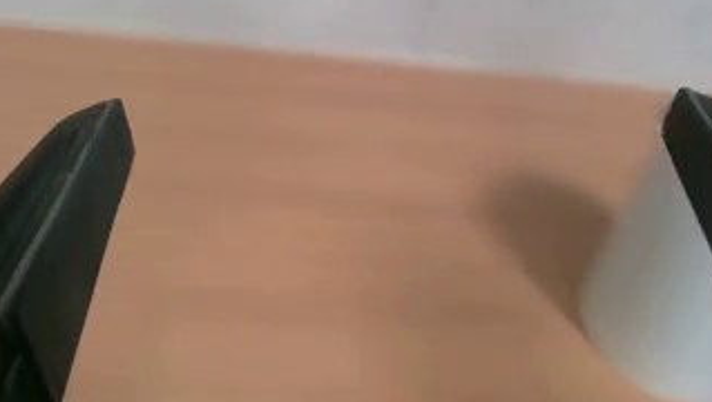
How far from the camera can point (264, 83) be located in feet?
2.960

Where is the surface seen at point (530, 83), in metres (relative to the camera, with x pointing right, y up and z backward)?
(0.250, 0.169, -1.026)

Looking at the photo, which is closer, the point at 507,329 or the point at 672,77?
the point at 507,329

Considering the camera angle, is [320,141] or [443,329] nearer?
[443,329]

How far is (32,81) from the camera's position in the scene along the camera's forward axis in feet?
2.698

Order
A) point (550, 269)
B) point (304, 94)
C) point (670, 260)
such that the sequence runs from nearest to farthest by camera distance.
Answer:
point (670, 260) → point (550, 269) → point (304, 94)

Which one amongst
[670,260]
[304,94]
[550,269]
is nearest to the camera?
[670,260]

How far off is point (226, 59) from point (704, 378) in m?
0.663

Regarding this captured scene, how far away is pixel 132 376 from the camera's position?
527 millimetres

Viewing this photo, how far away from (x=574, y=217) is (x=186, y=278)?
1.355 feet

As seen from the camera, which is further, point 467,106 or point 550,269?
point 467,106

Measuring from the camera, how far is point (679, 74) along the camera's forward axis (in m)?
1.093

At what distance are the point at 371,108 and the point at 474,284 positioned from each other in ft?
1.040

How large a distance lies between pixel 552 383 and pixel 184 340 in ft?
0.958

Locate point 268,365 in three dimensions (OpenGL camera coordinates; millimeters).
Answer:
(-66, -124, -555)

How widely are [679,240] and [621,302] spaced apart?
9.1cm

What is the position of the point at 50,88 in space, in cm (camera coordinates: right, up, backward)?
(-35.3, 13.1, -81.9)

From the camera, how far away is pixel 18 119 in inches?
29.82

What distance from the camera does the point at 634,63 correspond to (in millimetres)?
1086

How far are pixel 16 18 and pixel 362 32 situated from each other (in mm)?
472

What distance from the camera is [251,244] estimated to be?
658mm

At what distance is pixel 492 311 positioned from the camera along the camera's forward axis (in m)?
0.640

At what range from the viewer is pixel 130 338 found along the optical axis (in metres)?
0.553
